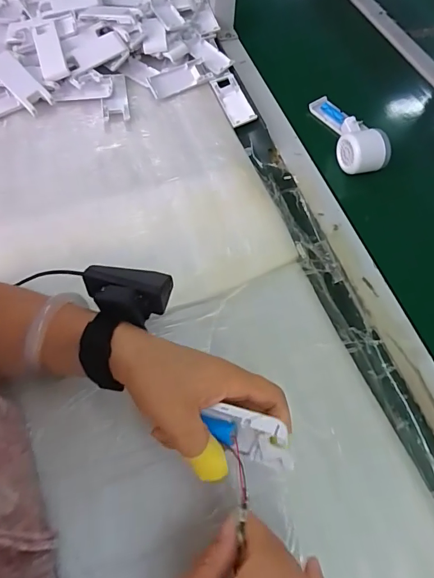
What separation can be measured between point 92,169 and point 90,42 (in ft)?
0.729

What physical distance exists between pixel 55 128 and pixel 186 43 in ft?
0.847

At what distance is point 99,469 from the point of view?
0.388 meters

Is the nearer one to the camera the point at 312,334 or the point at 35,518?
the point at 35,518

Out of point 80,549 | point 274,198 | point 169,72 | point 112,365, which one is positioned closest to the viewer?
point 112,365

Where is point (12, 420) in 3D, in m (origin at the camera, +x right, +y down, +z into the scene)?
(-0.162, 0.097, 0.359)

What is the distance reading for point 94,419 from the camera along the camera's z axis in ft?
1.305

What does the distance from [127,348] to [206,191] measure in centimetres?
25.4

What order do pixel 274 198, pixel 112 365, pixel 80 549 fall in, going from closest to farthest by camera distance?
pixel 112 365 < pixel 80 549 < pixel 274 198

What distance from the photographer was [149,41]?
1.876ft

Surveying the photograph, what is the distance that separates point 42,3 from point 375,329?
71.5 centimetres

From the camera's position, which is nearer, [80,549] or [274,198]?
[80,549]

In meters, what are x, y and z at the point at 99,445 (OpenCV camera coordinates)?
(-0.100, 0.127, 0.393)

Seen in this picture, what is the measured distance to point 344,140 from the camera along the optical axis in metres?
0.516

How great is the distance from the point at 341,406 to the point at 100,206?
0.349 meters

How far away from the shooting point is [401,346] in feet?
1.449

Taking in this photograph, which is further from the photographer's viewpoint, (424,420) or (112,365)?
(424,420)

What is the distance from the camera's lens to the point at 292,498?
38.7 cm

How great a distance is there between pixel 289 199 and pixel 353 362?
0.215 metres

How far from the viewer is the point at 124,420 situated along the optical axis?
0.401 metres

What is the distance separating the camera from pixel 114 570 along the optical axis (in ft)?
1.186

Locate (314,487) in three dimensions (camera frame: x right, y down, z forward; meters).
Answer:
(0.086, 0.163, 0.389)

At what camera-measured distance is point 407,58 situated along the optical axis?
654 millimetres
